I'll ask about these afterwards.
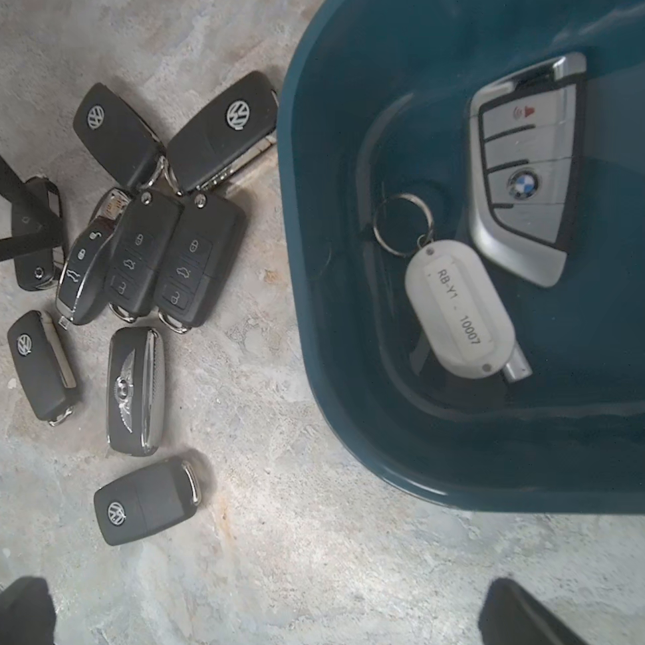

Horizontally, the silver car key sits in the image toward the right.
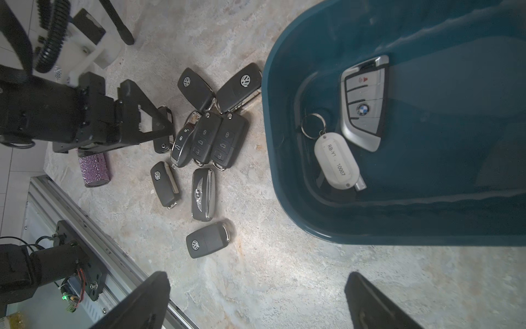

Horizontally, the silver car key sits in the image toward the right.
